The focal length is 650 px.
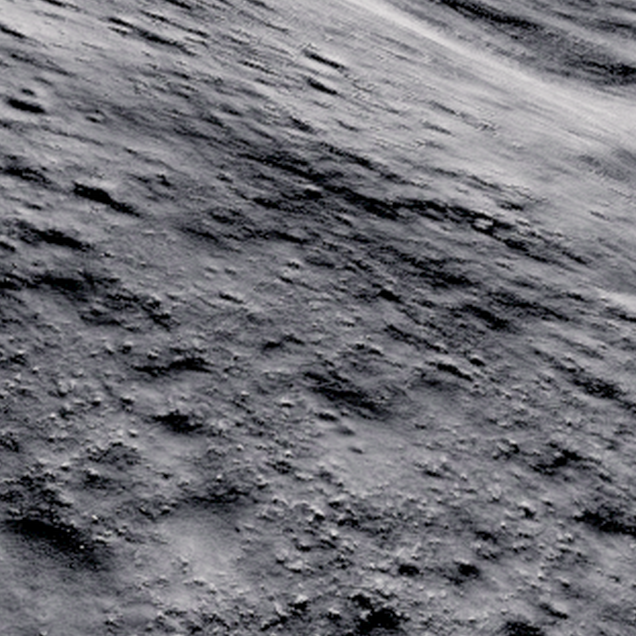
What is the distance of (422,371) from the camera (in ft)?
35.8

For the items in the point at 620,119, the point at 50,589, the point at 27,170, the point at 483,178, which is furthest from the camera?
the point at 620,119

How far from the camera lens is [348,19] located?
96.7 ft

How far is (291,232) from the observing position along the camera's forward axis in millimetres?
12873

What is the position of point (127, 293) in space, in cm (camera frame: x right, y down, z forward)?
(-285, -47, 1042)

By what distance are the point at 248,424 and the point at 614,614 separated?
510 cm

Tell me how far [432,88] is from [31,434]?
19589 mm

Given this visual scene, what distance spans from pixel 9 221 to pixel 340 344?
566 centimetres

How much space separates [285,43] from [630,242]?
517 inches

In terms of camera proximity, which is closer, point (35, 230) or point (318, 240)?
point (35, 230)

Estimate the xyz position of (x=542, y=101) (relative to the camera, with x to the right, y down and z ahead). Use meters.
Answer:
(11.26, -10.82, 30.35)

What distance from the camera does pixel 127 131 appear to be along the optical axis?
14.0m

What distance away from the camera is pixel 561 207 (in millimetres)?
17620

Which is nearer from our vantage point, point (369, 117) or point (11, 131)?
point (11, 131)

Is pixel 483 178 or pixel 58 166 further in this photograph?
pixel 483 178

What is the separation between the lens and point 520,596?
8356mm

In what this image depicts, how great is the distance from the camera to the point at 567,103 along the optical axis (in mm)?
35290

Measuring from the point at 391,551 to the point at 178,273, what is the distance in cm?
544

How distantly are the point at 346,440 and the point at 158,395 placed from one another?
8.49ft

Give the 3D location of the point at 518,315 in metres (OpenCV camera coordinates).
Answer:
(4.01, -0.10, 12.86)

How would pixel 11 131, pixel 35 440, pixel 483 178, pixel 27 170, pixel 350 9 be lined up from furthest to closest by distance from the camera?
pixel 350 9, pixel 483 178, pixel 11 131, pixel 27 170, pixel 35 440

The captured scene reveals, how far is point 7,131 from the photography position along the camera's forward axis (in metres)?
12.8

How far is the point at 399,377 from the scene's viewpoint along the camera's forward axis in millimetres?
10666
